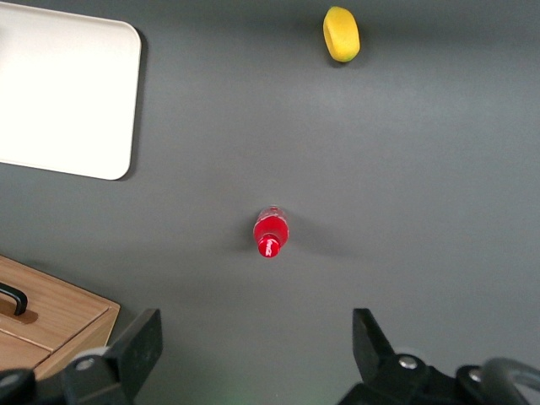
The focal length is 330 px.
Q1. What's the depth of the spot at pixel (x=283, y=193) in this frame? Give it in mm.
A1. 576 mm

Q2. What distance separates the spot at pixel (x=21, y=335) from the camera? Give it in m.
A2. 0.457 m

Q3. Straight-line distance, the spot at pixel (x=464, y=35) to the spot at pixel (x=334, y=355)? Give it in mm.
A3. 611 mm

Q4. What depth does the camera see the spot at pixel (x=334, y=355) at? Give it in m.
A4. 0.616 m

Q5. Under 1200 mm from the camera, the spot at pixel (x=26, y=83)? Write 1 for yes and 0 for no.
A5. 1

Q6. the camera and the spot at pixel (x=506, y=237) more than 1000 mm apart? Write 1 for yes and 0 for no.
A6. 0

